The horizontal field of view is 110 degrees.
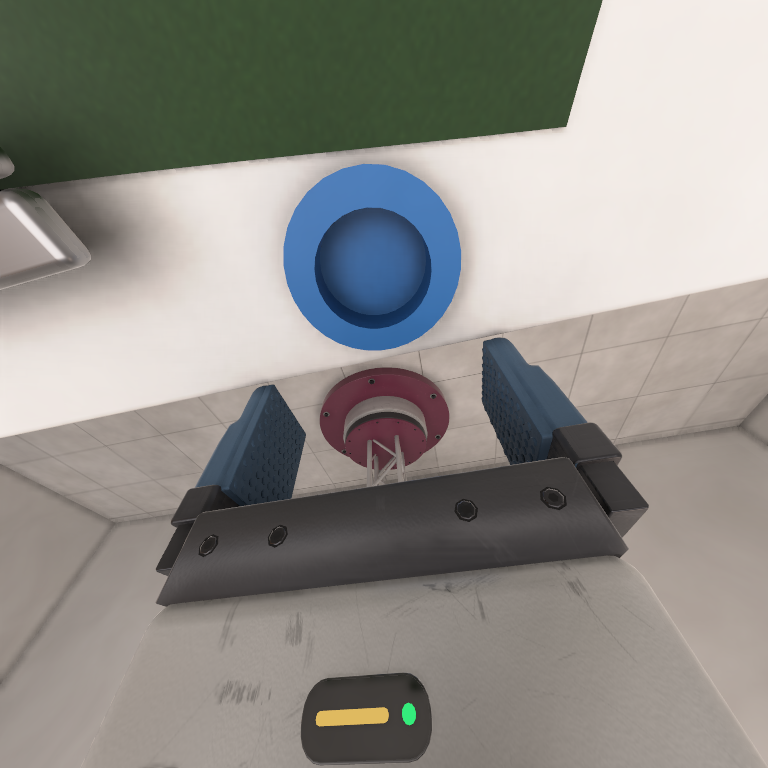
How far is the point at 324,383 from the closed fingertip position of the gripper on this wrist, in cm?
96.6

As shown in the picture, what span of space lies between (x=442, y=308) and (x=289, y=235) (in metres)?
0.051

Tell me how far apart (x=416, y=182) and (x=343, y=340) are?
5.1 centimetres

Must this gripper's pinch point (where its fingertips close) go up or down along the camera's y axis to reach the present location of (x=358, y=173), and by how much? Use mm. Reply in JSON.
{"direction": "up", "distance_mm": 57}

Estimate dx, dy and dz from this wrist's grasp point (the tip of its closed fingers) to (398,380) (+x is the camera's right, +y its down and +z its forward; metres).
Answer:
(0.055, -0.018, 0.882)

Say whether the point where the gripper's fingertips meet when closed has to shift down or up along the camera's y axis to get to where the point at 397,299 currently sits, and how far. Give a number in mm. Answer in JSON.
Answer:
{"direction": "up", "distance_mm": 36}

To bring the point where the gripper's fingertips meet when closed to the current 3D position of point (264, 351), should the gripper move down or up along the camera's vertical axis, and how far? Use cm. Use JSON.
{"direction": "up", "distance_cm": 1.8}

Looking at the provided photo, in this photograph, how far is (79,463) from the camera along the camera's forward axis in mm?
1332

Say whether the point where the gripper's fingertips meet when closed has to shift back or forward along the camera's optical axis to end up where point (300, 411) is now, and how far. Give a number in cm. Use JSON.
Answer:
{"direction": "forward", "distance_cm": 103.0}

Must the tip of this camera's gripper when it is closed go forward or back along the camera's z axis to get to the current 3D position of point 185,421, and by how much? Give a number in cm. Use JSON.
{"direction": "forward", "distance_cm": 104.3}

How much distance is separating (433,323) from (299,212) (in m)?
0.052

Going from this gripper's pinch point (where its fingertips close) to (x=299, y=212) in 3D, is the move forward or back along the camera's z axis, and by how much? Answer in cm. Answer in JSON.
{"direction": "back", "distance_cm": 5.9}

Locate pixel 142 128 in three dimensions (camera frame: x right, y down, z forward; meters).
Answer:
(-0.061, -0.064, 0.068)

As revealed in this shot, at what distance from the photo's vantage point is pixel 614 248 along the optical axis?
9.1 centimetres

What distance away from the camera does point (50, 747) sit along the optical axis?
1002mm

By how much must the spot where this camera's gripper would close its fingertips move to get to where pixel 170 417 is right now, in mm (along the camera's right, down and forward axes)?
(-915, 139, 1024)

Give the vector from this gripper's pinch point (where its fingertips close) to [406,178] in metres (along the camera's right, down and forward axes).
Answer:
(0.006, -0.057, -0.063)

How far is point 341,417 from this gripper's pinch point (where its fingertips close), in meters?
1.021

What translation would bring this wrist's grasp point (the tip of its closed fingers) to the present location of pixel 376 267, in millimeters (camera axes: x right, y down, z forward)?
(-2, -44, -39)

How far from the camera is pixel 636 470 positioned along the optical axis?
1.277 metres
